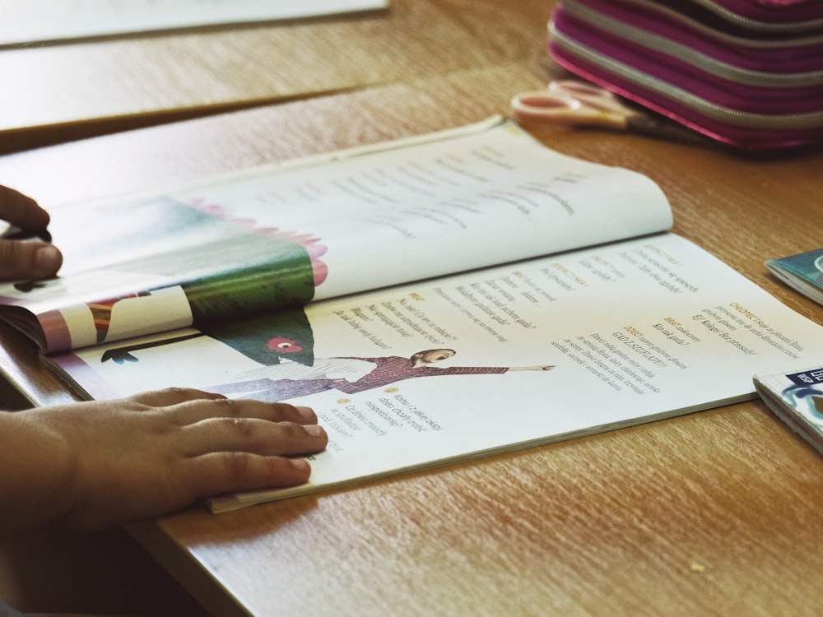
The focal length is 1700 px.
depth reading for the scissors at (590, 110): 100.4 cm.
